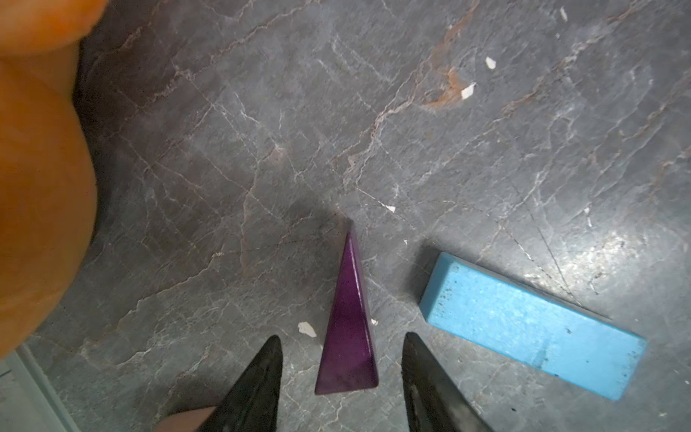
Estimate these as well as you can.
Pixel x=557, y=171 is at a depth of 11 centimetres.
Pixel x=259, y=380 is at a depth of 7 centimetres.
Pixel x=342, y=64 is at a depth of 11 centimetres.
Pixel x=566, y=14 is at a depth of 10 centimetres.
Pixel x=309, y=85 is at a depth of 11 centimetres.
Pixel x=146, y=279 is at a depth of 13 centimetres.
